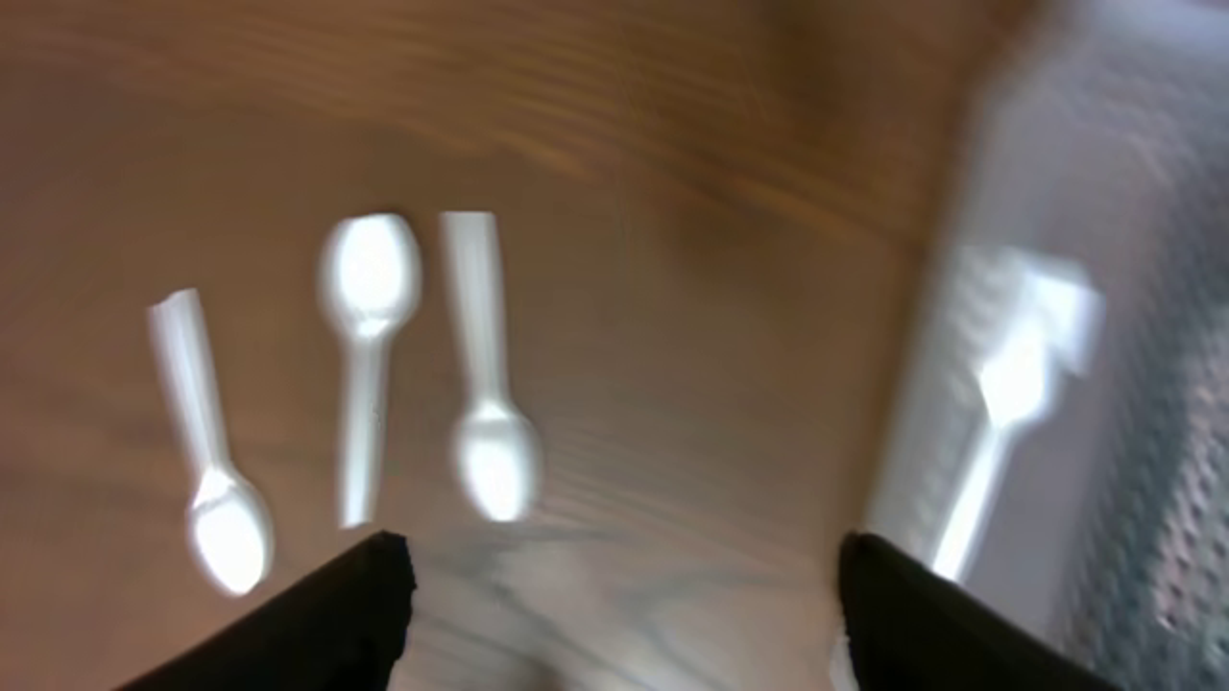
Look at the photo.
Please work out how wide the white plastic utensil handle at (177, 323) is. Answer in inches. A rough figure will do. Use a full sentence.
A gripper closing on the white plastic utensil handle at (177, 323) needs an opening of about 1 inch.
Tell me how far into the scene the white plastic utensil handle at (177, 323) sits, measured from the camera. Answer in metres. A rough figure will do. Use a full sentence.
From where the picture was taken, the white plastic utensil handle at (177, 323) is about 0.35 metres away.
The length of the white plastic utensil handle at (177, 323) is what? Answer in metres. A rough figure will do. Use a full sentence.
Based on the photo, the length of the white plastic utensil handle at (177, 323) is estimated at 0.10 metres.
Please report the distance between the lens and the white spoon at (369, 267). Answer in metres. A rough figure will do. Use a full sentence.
Along the camera's viewing axis, the white spoon at (369, 267) is 0.34 metres out.
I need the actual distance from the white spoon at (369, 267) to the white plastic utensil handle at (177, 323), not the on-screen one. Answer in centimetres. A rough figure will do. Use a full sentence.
The white spoon at (369, 267) and the white plastic utensil handle at (177, 323) sit about 12 centimetres from each other.
